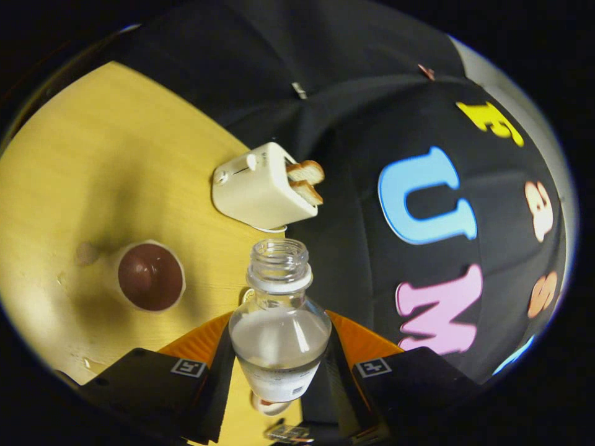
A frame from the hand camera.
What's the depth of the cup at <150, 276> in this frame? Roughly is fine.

19 centimeters

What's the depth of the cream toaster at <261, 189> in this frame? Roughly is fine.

34 centimeters

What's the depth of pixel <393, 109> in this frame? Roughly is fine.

64 centimeters

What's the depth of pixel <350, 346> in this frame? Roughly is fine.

9 centimeters

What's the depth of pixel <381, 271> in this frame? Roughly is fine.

54 centimeters

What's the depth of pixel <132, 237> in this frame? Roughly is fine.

22 centimeters

